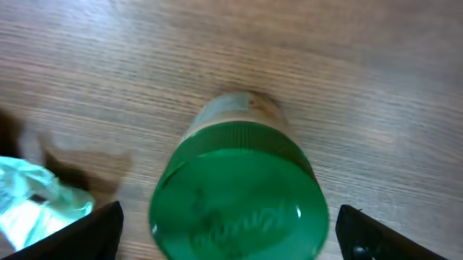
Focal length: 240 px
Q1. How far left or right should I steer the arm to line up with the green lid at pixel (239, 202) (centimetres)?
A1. Right 0.3 cm.

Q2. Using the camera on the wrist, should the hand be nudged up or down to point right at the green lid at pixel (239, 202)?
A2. Up.

